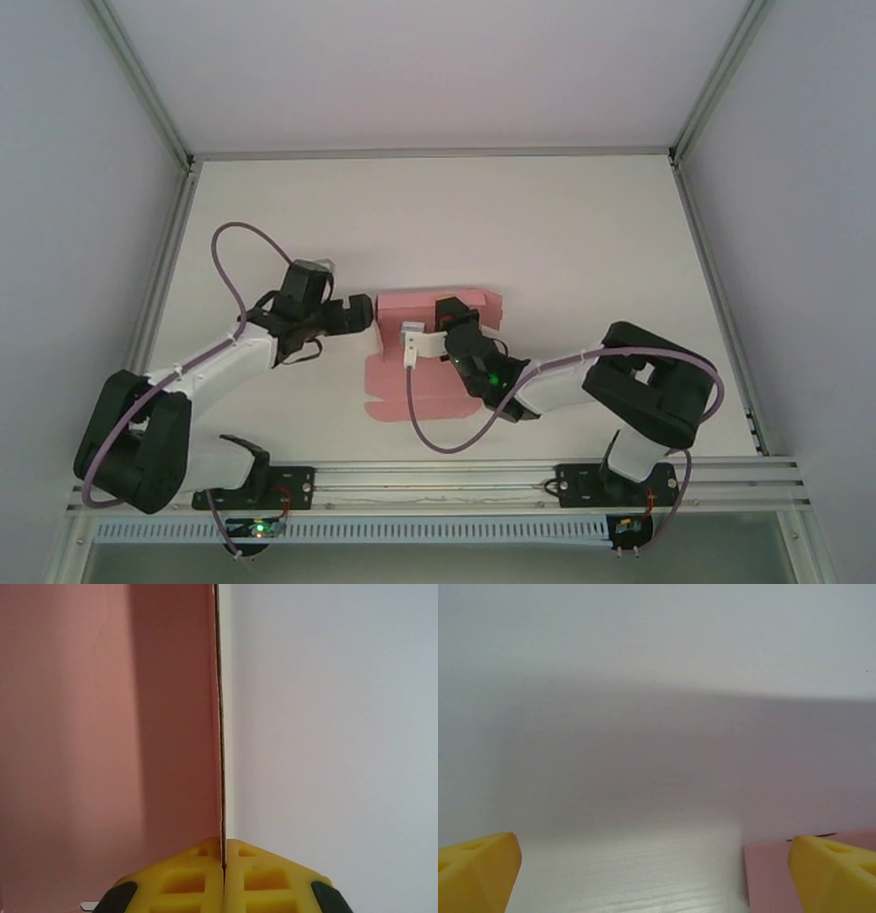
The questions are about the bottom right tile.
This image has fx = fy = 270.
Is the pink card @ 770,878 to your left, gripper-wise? nope
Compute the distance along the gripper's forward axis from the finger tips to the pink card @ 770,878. about 44 mm
